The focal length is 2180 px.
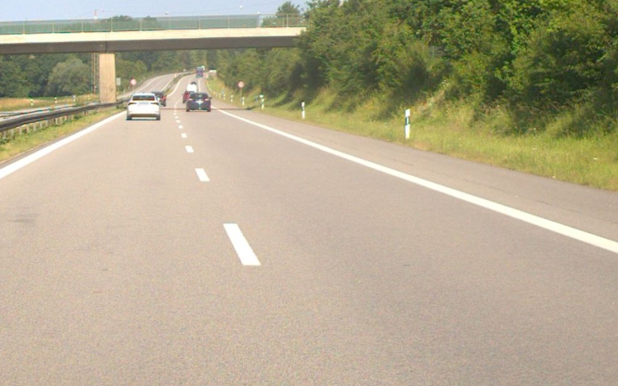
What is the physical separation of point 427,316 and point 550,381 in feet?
10.7

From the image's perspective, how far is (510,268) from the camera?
739 inches

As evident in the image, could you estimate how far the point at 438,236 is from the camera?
22.8 meters

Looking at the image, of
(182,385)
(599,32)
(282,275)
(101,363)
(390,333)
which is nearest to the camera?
(182,385)

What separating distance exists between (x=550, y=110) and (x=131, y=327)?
167 feet

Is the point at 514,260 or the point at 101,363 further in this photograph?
the point at 514,260

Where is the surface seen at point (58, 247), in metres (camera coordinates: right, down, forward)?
(-2.40, 0.52, 20.77)

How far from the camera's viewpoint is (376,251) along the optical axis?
20606mm

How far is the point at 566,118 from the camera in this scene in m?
62.0

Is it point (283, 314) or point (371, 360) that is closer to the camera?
point (371, 360)

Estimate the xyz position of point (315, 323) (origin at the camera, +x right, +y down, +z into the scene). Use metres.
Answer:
(0.04, 0.84, 14.25)

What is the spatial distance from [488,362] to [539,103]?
53560mm

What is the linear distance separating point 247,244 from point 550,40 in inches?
1982

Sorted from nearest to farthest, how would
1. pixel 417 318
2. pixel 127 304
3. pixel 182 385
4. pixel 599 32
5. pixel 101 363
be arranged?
pixel 182 385 < pixel 101 363 < pixel 417 318 < pixel 127 304 < pixel 599 32

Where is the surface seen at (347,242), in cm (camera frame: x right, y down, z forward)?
(38, 49, 2173)

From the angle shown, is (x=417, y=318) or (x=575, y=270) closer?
(x=417, y=318)

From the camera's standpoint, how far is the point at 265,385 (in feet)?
36.6

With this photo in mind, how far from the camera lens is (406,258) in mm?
19670

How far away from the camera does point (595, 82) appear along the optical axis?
59824mm

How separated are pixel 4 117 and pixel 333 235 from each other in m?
34.5

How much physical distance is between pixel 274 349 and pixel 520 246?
29.3 feet

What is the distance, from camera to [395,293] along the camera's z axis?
16.4 meters

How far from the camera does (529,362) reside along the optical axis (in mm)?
12326
